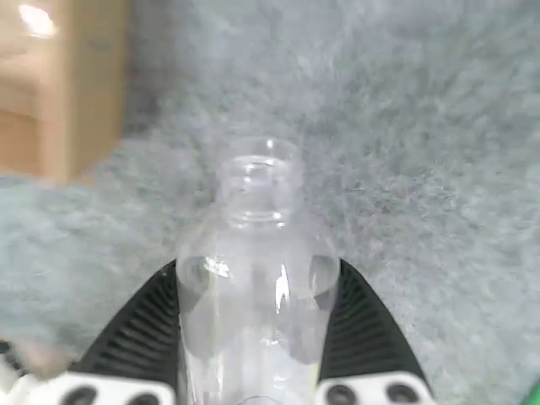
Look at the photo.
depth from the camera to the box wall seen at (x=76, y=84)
Roughly 12.9 cm.
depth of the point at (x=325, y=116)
Roughly 17.1 cm.
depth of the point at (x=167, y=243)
Roughly 20.4 cm.
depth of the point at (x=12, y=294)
Roughly 22.3 cm.
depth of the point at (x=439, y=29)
Roughly 15.4 cm.
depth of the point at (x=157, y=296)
Roughly 10.7 cm.
